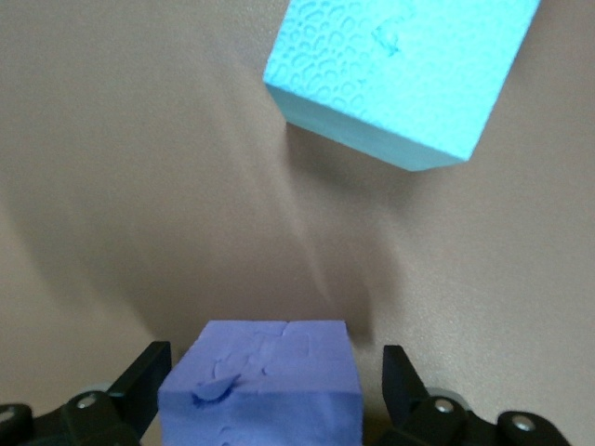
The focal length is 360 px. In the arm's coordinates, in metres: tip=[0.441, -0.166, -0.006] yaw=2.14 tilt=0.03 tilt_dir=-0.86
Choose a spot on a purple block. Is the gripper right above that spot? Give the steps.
Purple block: at (261, 382)
Where the gripper would land: (278, 360)
Gap right in the picture ≈ 0.001 m
Gap up in the picture ≈ 0.018 m, after correcting for the viewing angle (in raw pixels, the point is below the landing spot)
Picture right, in the arm's axes = (cos(yaw), sin(yaw)) = (cos(2.14), sin(2.14)) = (-0.539, 0.842)
Picture up, in the arm's axes = (-sin(yaw), cos(yaw)) = (-0.842, -0.539)
Move = gap right · picture right + gap up · picture up = 0.001 · (-0.539, 0.842) + 0.018 · (-0.842, -0.539) = (-0.016, -0.009) m
New position = tip + move = (0.441, -0.166) + (-0.016, -0.009) = (0.425, -0.175) m
Distance to move = √((-0.016)² + (-0.009)²) = 0.018 m
Lined up (within 0.02 m)? 0.018 < 0.02, so yes
